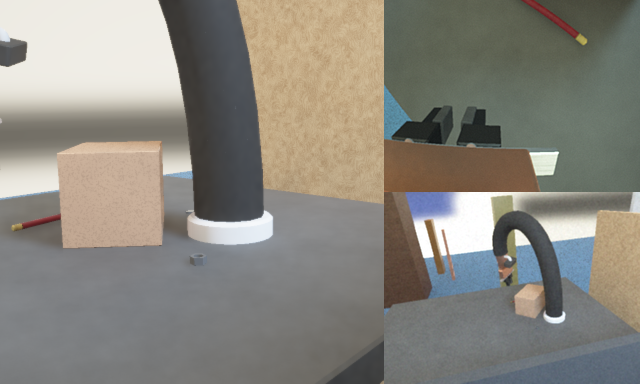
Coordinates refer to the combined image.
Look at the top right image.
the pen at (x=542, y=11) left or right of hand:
right
